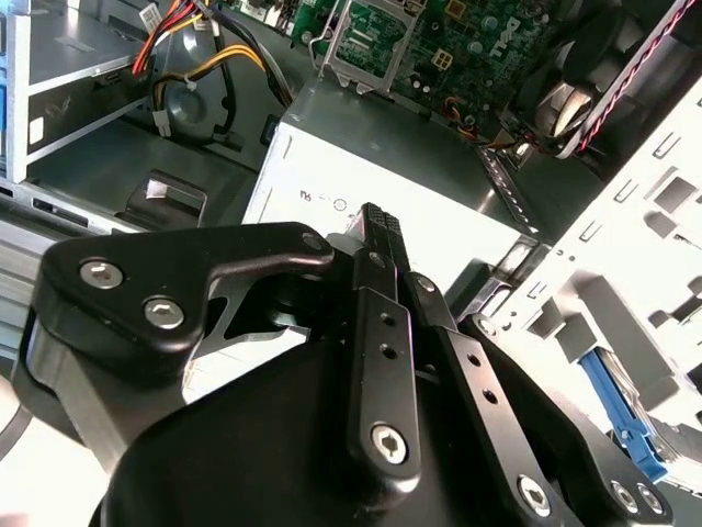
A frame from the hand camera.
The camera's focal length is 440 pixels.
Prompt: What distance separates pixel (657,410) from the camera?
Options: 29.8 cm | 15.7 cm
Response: 29.8 cm

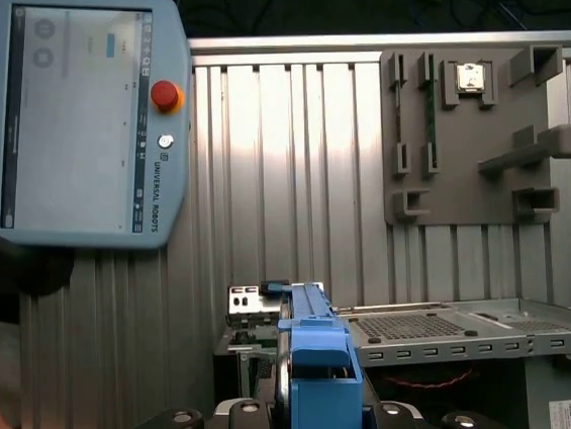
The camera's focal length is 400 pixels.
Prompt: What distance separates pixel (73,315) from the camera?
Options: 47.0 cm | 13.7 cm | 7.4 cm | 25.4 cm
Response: 47.0 cm

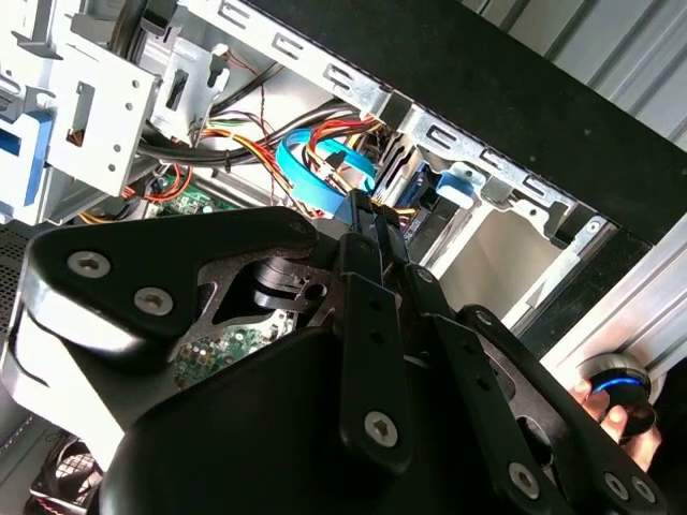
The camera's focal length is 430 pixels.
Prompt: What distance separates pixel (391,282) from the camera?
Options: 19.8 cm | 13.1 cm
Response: 13.1 cm

